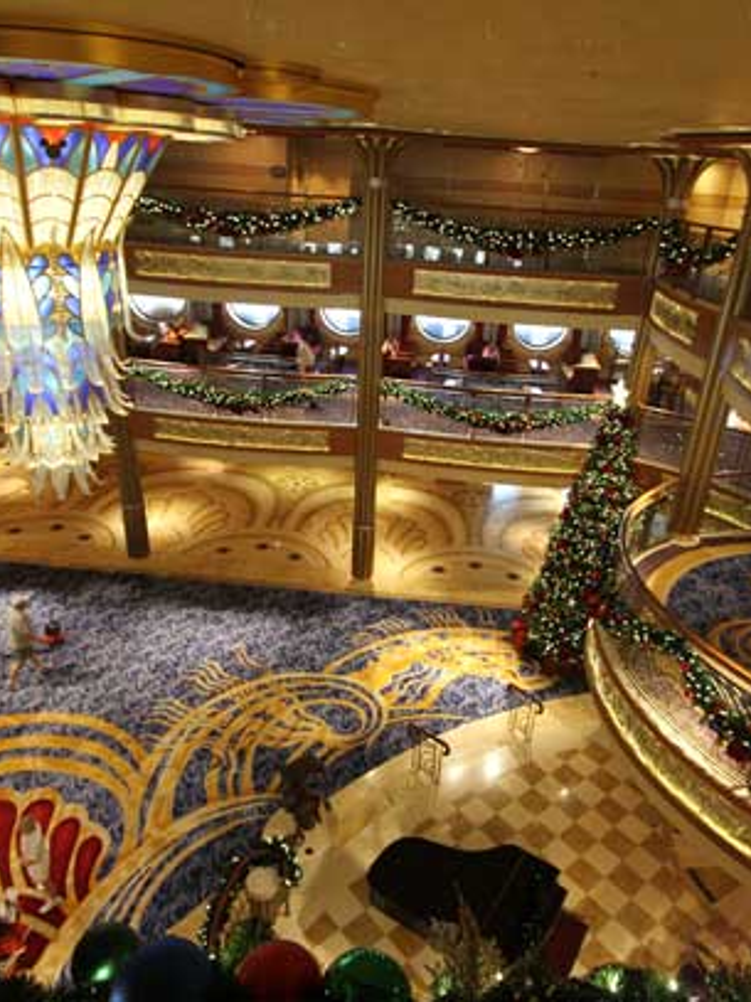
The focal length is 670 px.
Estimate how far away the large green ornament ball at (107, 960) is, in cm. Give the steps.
Edges: (124, 922), (80, 1001)
True size ~ 33.9 cm
Size in the image = sqrt((124 - 80)**2 + (1001 - 922)**2) = 90 px
Depth = focal length * true size / size in the image = 670 * 33.9 / 90 = 252.4 cm
